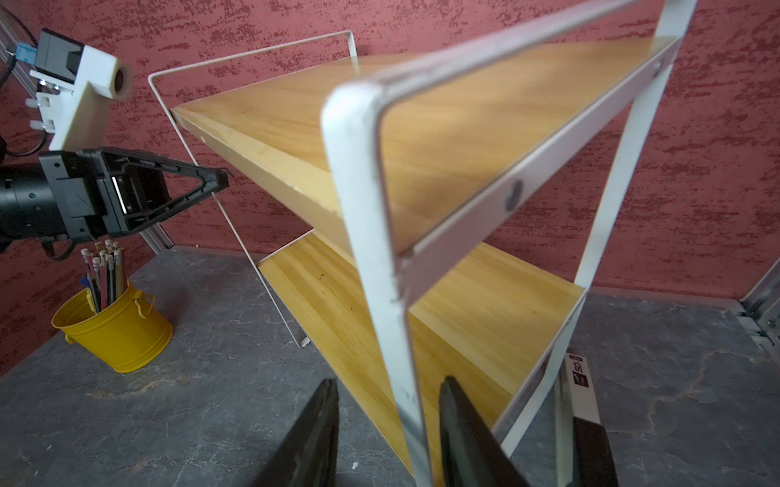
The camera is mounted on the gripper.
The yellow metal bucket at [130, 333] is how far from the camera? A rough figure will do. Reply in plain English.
The camera depth at the yellow metal bucket at [130, 333] is 42 centimetres.
